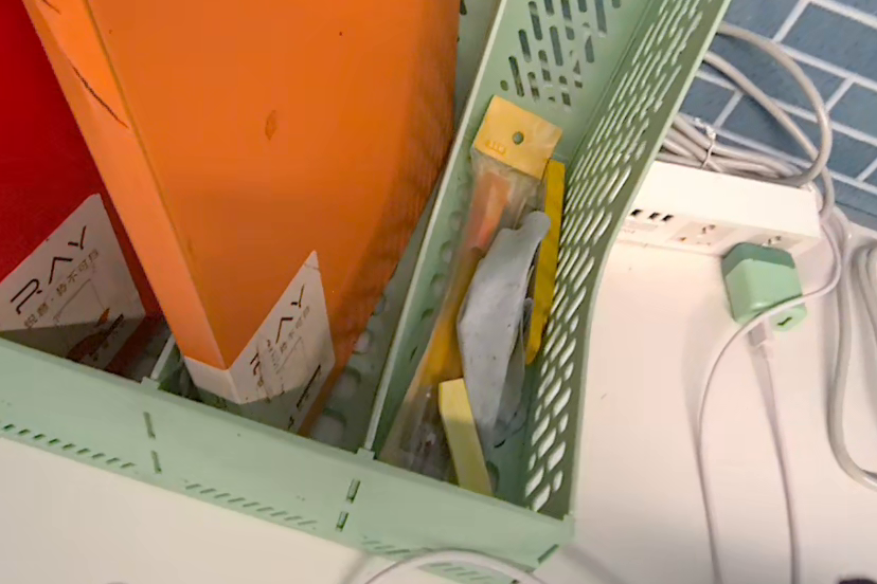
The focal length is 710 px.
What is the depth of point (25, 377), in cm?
26.4
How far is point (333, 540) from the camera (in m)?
0.320
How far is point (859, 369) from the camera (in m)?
0.465
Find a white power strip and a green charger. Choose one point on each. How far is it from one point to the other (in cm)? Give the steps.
White power strip: at (695, 210), depth ≈ 44.3 cm
Green charger: at (758, 271), depth ≈ 45.7 cm
Difference across the image ≈ 5.8 cm
Depth difference = 45.7 − 44.3 = 1.4 cm
Straight-line distance = √(difference across the image² + depth difference²) = √(5.8² + 1.4²) = 6.0 cm
